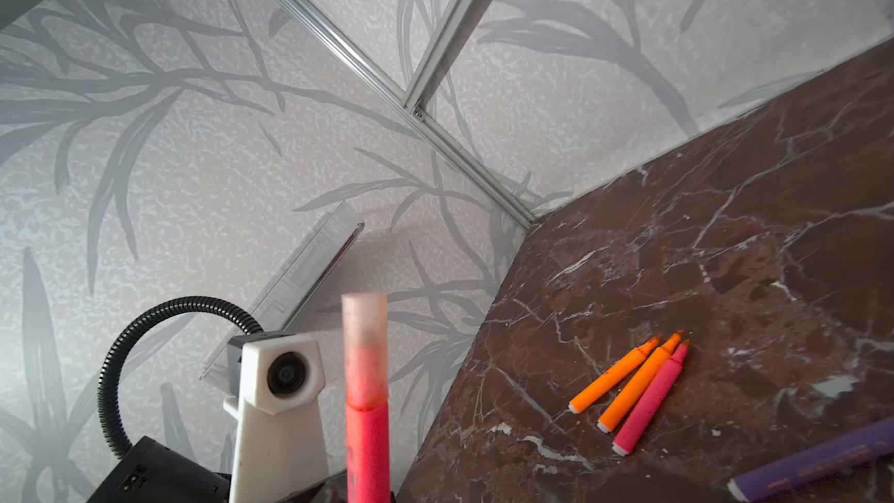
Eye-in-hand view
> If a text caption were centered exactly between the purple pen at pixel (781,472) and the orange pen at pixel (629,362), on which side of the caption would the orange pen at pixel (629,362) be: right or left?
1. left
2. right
1
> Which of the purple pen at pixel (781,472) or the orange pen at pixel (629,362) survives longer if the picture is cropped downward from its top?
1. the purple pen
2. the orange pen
1
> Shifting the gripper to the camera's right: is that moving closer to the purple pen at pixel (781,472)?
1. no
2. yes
2
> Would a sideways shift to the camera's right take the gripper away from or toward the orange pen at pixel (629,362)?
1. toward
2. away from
1
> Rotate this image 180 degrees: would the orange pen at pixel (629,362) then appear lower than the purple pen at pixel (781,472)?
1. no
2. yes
2
